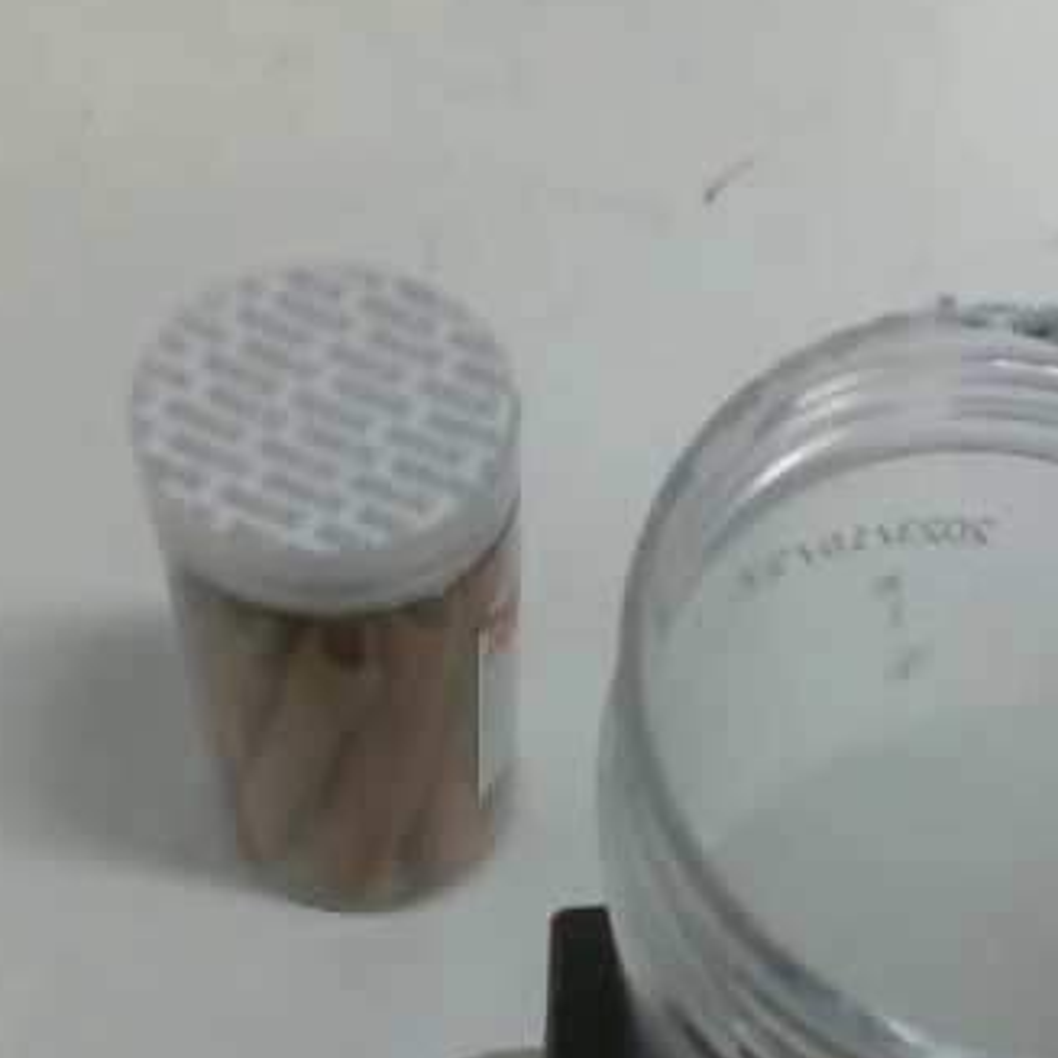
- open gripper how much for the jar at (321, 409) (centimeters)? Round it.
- It measures about 6 centimeters.
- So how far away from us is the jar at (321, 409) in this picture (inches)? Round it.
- Close to 13 inches.
